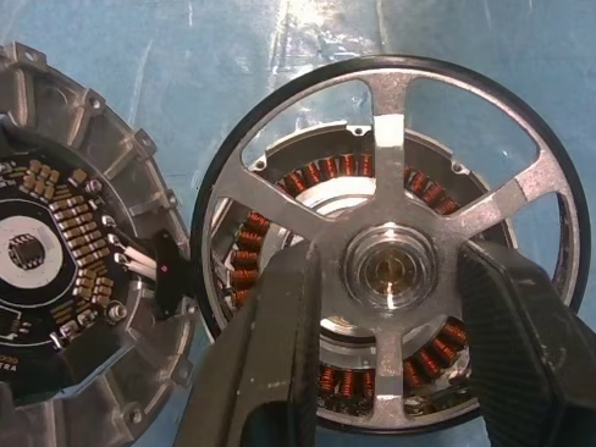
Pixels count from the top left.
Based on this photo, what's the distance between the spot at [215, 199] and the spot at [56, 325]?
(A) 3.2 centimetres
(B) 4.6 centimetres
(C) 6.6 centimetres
(B)
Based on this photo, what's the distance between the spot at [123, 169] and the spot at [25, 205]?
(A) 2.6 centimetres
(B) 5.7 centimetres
(A)
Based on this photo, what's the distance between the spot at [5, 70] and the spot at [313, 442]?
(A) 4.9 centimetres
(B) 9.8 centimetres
(B)
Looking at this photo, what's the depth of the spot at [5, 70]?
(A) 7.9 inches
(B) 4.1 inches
(B)
